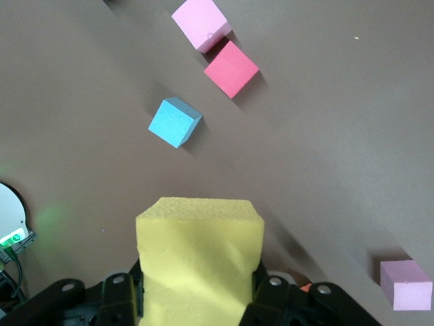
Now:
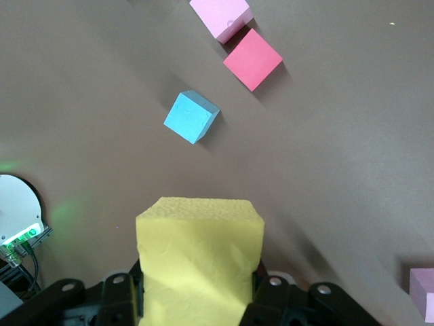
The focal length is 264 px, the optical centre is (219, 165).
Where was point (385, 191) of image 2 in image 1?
[356, 190]
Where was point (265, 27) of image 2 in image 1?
[243, 39]
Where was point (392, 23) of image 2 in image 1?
[356, 37]
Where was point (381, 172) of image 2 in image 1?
[352, 172]
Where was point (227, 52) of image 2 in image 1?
[208, 62]
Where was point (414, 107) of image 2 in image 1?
[378, 113]
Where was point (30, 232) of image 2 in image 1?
[14, 238]
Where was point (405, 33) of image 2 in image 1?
[368, 47]
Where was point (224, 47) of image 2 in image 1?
[205, 56]
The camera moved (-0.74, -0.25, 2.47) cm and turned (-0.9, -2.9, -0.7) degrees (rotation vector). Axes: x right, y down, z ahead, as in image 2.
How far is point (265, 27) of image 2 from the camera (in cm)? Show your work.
In image 1: (243, 39)
Lens distortion: small
With the camera's turn undone = (243, 39) rotated by (0.9, 2.9, 0.7) degrees = (258, 33)
Parallax in x = 258 - 265 = -7 px, too small to triangulate
Depth ≈ 40.3 cm
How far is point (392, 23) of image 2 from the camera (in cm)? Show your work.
In image 1: (356, 37)
Lens distortion: small
With the camera's turn undone = (356, 37) rotated by (0.9, 2.9, 0.7) degrees = (376, 30)
Parallax in x = 376 - 392 = -16 px
Pixels from centre = 376 - 219 = 157 px
Depth = (focal length · move right - pixels from centre · move ahead) / parallax = (264 · (-0.74) - 157 · 2.47) / (-16) = (-195.36 - 387.79) / (-16) = -583.15 / (-16) = 36.4 cm
